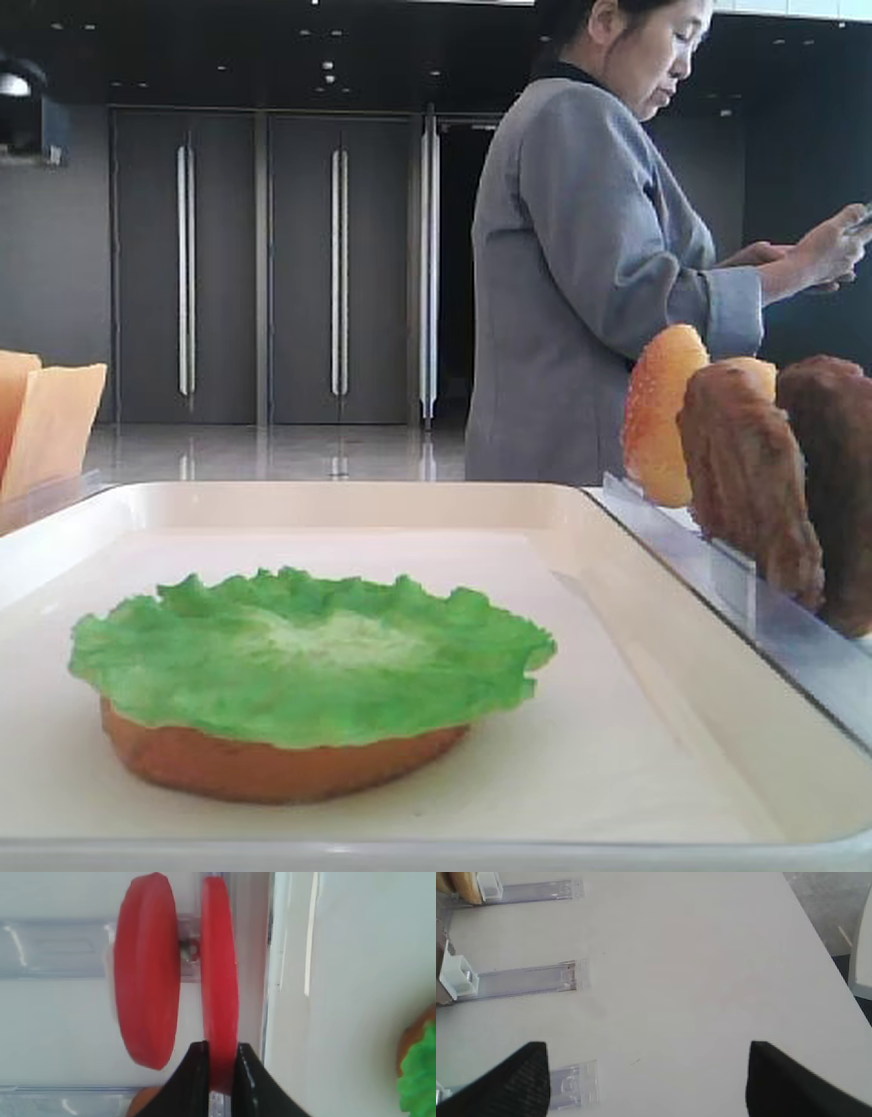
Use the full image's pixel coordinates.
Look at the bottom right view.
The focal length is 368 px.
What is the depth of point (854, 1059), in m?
0.310
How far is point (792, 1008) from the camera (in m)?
0.336
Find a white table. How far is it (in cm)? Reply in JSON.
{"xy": [693, 934], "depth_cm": 38.3}
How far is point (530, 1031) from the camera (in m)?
0.305
